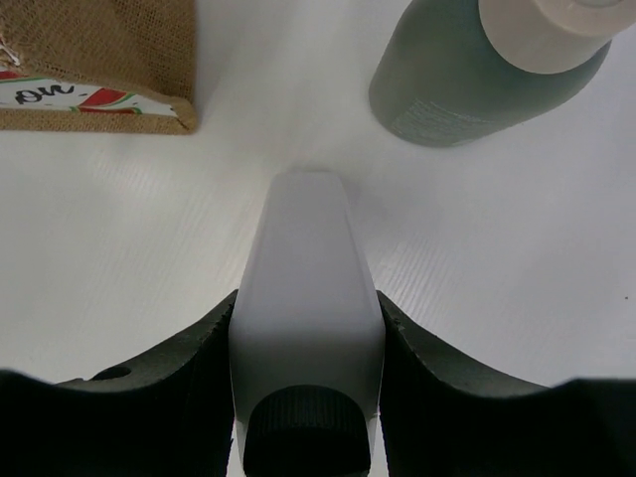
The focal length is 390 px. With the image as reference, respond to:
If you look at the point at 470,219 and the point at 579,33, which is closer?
the point at 579,33

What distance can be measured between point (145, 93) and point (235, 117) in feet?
0.280

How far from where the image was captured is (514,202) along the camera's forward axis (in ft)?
0.914

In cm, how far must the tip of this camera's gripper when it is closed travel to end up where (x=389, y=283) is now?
14.7

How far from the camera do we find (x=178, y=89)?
0.252 metres

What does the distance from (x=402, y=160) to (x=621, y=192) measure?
0.530 feet

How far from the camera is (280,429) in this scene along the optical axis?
8.0 centimetres

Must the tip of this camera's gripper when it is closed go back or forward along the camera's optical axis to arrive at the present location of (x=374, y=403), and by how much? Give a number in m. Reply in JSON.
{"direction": "back", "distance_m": 0.046}

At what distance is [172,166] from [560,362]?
323 millimetres

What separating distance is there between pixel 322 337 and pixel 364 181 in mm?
197

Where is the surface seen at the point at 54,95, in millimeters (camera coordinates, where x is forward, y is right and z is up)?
(193, -132, 73)

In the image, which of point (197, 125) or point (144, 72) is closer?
point (144, 72)

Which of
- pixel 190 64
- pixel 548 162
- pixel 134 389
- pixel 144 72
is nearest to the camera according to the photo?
pixel 134 389

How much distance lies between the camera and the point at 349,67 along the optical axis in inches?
10.49

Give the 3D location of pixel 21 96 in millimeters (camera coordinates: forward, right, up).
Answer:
(191, -147, 72)

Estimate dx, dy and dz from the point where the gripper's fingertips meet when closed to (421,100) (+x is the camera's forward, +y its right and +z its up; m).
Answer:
(0.035, 0.053, 0.087)

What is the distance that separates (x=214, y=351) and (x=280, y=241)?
0.050 m

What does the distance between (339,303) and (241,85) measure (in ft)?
0.704

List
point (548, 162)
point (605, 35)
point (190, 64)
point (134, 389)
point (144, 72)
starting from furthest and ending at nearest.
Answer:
point (548, 162), point (190, 64), point (144, 72), point (605, 35), point (134, 389)

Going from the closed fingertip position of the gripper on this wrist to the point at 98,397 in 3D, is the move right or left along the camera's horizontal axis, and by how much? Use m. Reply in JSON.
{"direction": "left", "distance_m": 0.021}

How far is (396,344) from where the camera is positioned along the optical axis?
3.77 inches

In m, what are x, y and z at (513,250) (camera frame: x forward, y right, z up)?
(0.283, 0.143, -0.007)

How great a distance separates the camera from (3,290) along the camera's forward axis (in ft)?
0.926

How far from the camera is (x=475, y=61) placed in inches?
5.60

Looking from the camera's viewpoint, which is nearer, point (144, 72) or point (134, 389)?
point (134, 389)

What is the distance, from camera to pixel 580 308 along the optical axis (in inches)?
11.36

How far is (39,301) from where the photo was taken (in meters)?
0.284
